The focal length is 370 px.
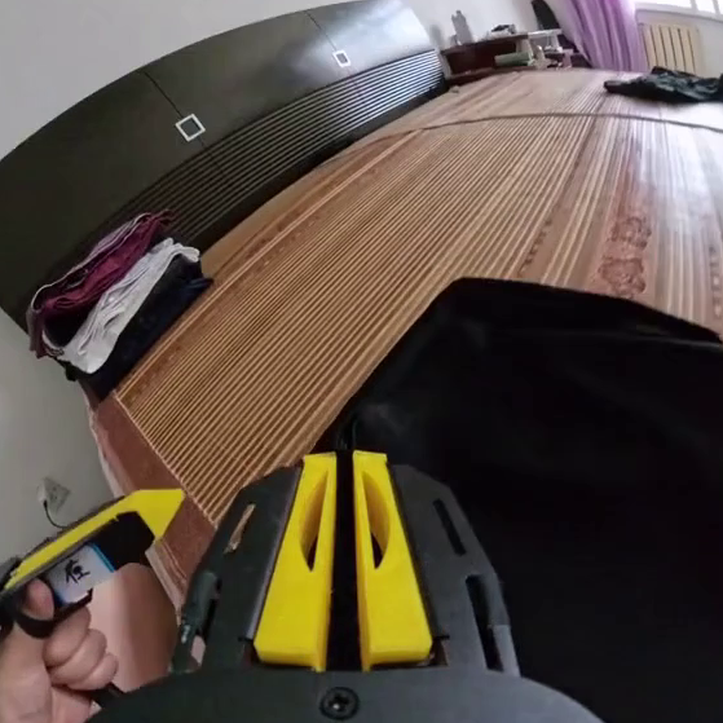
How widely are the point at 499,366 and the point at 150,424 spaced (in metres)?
0.47

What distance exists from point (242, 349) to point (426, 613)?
0.49 m

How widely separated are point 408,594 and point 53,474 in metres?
1.44

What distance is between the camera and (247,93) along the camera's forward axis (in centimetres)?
109.1

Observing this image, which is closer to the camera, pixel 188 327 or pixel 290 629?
pixel 290 629

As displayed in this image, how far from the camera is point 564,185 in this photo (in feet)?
1.64

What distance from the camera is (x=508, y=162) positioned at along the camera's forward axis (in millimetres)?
618

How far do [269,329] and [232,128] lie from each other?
3.279 feet

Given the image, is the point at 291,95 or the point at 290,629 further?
the point at 291,95

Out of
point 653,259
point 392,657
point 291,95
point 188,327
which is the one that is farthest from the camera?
point 291,95

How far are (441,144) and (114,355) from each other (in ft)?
2.86

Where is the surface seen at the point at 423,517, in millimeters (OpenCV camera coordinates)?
(15, 37, 82)

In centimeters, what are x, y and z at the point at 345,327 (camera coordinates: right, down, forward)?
(-1.9, -4.2, 44.8)

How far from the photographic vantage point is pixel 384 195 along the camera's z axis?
69.8 centimetres

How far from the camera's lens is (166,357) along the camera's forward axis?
1.962 feet

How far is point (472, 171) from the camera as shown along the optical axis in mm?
638

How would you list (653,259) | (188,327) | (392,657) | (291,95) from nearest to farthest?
(392,657)
(653,259)
(188,327)
(291,95)

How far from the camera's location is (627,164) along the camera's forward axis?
0.49m

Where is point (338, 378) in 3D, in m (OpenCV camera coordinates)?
(-0.025, 0.017, 0.391)

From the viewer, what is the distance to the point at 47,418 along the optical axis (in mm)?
930

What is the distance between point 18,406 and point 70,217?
2.024 ft

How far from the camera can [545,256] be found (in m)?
0.40

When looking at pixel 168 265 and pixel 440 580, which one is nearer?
pixel 440 580
